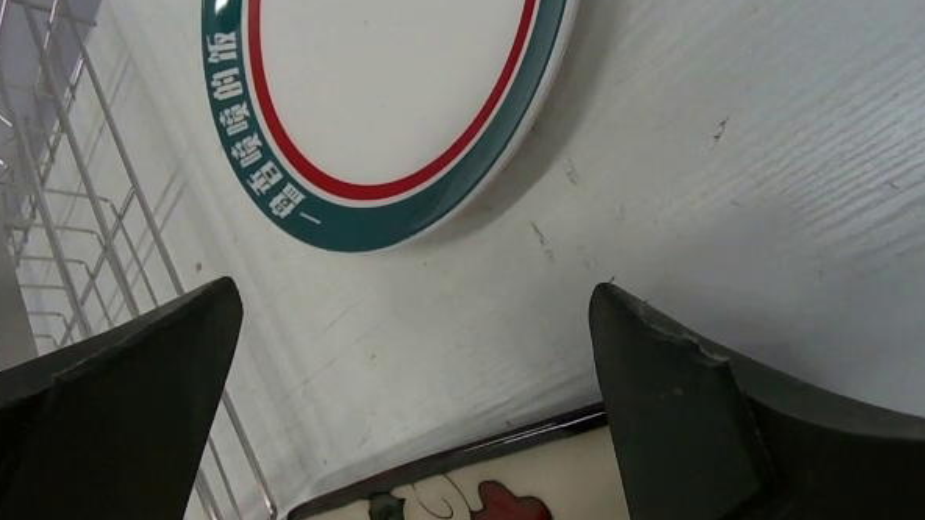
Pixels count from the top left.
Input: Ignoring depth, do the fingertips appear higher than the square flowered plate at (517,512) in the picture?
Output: Yes.
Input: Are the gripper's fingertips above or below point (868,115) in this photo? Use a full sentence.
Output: In the photo, the gripper's fingertips are below point (868,115).
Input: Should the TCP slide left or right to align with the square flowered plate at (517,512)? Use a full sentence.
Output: Relative to my fingers, the square flowered plate at (517,512) is on my right.
